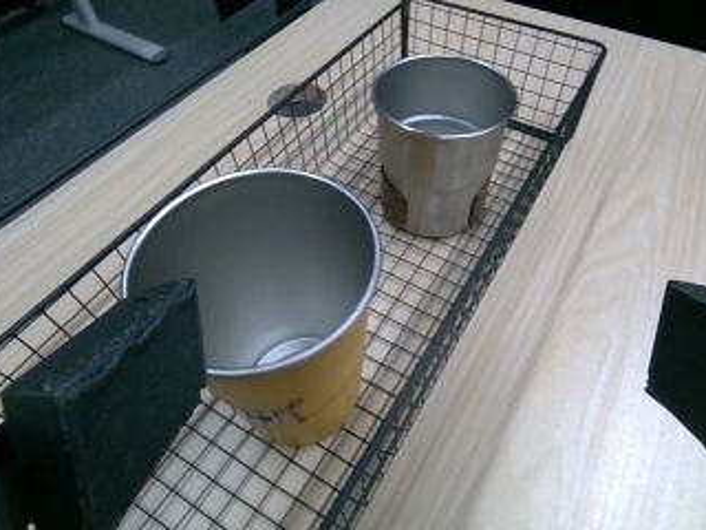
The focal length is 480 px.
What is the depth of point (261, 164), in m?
0.357
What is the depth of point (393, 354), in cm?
26.3
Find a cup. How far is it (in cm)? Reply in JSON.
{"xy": [444, 96], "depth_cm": 29.4}
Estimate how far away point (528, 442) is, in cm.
23.4
